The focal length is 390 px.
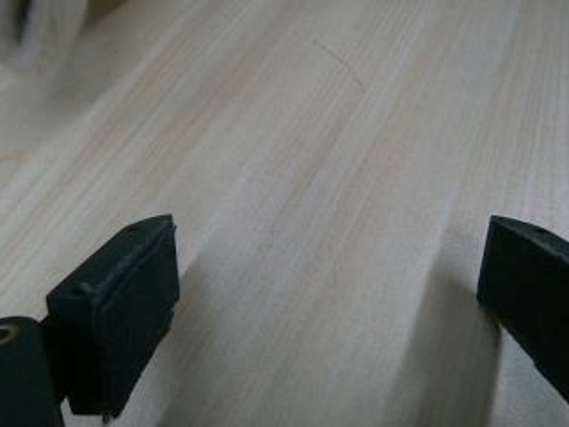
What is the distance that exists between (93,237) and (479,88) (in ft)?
0.455

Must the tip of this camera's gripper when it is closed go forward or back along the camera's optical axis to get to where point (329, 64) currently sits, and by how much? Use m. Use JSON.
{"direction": "forward", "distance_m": 0.031}

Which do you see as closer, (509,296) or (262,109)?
(509,296)

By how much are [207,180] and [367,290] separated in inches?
2.31

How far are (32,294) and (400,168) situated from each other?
113 millimetres

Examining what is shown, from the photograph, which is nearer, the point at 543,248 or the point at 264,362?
the point at 543,248

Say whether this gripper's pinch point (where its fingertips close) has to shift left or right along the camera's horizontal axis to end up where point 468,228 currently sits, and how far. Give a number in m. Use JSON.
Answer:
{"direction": "right", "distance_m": 0.041}

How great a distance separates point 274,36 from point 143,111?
0.194ft

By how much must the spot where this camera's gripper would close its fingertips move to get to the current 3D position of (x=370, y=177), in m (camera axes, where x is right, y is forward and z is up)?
(0.014, 0.008, 0.019)

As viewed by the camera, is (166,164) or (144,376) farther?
(166,164)

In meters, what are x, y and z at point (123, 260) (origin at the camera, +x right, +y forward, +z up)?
(-0.027, 0.066, -0.008)

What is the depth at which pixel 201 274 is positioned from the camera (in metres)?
0.108

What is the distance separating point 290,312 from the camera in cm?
10.2

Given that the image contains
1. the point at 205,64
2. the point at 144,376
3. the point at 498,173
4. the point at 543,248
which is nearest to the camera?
the point at 543,248

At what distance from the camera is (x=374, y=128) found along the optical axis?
5.10 inches

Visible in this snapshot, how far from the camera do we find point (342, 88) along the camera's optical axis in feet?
0.454

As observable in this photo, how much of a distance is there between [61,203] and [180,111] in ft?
0.158

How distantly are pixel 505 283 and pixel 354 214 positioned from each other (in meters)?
0.045

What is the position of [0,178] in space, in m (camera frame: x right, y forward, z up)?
(-0.090, 0.124, 0.011)

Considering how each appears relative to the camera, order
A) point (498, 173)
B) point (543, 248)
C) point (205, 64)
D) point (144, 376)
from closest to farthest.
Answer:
point (543, 248) → point (144, 376) → point (498, 173) → point (205, 64)

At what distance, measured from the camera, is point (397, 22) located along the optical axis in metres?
0.155

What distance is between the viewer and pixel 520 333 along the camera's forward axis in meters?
0.079

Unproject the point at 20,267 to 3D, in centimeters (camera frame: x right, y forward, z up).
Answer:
(-7.4, 11.0, -1.5)

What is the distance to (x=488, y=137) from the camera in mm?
127

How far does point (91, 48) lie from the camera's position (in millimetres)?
151

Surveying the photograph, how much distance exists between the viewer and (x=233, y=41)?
0.151m

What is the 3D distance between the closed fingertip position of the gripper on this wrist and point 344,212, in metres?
0.010
